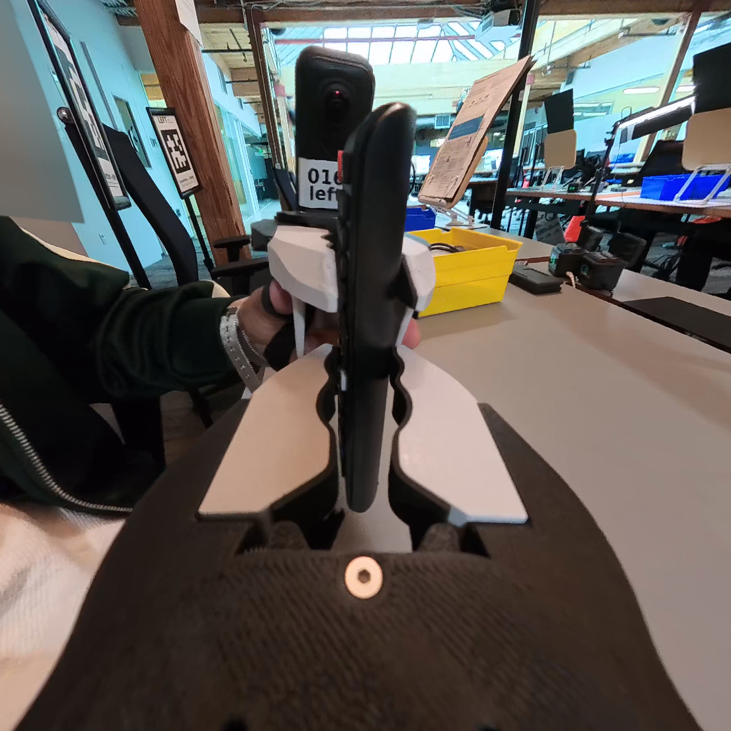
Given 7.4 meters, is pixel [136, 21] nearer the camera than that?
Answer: yep
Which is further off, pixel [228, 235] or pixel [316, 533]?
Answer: The farther one is pixel [228, 235].
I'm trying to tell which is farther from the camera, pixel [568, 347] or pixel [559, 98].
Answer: I think pixel [559, 98].
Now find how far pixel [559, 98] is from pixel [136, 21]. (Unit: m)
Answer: I'd say 5.545 meters.
